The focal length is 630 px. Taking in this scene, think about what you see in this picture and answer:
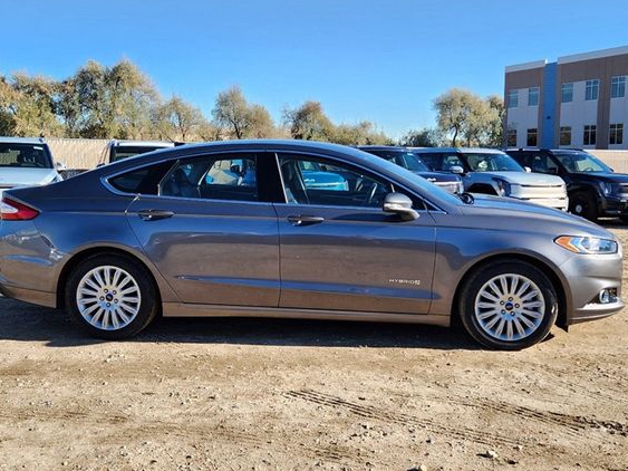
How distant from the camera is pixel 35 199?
529 cm

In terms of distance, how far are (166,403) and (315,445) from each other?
1.09 meters

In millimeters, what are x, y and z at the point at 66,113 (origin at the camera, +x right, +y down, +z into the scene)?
(-17643, -8703, 44213)

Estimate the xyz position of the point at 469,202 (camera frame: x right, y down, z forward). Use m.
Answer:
(1.32, -0.28, 5.37)

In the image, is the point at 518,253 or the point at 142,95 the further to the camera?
the point at 142,95

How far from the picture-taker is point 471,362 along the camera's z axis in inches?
189

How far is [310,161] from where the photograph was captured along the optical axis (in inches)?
204

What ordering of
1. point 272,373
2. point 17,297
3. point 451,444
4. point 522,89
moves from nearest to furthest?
1. point 451,444
2. point 272,373
3. point 17,297
4. point 522,89

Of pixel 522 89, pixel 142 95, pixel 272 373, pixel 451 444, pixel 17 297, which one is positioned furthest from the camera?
pixel 522 89

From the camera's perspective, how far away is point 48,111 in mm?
42579

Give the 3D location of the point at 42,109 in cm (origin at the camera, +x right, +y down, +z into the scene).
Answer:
(-1839, -852, 4208)

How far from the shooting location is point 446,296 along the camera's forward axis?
4.95m

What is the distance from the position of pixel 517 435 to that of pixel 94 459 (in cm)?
234

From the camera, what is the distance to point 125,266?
5.12m

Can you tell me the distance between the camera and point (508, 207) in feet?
17.4

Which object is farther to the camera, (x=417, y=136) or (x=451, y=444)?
(x=417, y=136)

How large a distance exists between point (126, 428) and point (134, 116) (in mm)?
43742

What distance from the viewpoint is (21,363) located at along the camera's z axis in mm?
4727

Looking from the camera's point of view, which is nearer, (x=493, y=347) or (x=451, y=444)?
(x=451, y=444)

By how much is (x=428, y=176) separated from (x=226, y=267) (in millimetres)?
7694

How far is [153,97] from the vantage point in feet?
150

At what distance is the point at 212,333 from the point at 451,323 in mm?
2049

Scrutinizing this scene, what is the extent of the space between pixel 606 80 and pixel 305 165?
5578 centimetres
